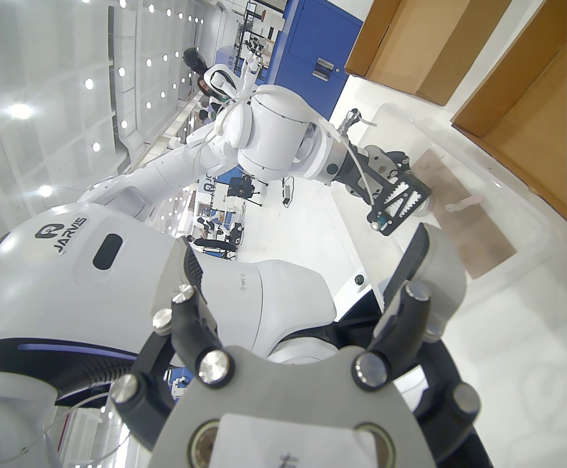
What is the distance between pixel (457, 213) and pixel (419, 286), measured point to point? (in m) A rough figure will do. Approximately 0.31 m
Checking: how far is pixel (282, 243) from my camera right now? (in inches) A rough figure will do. Approximately 94 in
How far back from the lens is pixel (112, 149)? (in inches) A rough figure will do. Approximately 166 in
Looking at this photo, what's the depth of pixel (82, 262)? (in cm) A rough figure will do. Approximately 26 cm
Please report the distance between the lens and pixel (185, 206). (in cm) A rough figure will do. Approximately 450 cm
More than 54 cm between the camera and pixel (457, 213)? No
